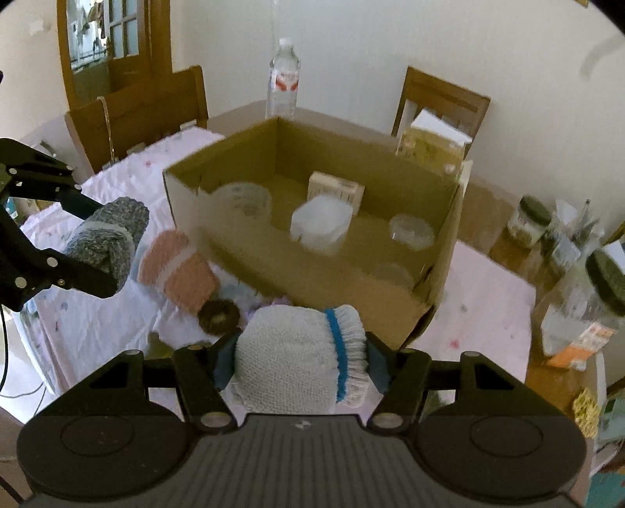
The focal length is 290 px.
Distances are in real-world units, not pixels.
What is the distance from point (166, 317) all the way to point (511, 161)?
1.39 metres

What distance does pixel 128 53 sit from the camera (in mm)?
1507

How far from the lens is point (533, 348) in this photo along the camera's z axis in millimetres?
285

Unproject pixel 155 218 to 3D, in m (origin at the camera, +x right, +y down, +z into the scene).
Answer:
(-0.211, -0.072, 0.376)

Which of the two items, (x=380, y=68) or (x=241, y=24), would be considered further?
(x=241, y=24)

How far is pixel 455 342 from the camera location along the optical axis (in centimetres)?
28.9

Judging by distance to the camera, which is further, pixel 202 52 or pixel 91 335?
pixel 202 52

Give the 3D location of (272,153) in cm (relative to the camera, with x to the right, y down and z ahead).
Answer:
(-4.8, -18.3, 43.7)

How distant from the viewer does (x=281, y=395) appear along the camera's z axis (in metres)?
0.11

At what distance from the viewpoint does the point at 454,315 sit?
313mm

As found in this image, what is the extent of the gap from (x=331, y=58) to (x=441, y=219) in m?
1.24

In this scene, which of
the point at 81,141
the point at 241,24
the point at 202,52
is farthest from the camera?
the point at 202,52

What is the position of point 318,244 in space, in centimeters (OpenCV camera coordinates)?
(1.5, -2.2, 26.5)

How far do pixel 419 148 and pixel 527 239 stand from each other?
27.1 centimetres

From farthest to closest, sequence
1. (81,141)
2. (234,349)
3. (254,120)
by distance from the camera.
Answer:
(254,120), (81,141), (234,349)

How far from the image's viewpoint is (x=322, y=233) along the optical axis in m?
0.27

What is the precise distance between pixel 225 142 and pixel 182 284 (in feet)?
0.61

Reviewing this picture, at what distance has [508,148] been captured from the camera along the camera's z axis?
3.140 ft

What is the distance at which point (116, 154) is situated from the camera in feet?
1.77

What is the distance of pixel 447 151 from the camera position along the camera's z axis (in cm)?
47.9

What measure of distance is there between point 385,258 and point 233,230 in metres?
0.20

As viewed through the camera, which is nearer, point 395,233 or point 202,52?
point 395,233

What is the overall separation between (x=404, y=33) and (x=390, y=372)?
1.38m
